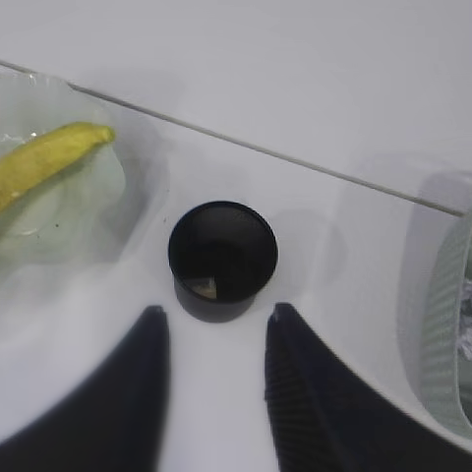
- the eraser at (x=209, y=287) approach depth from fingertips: 27.1 cm
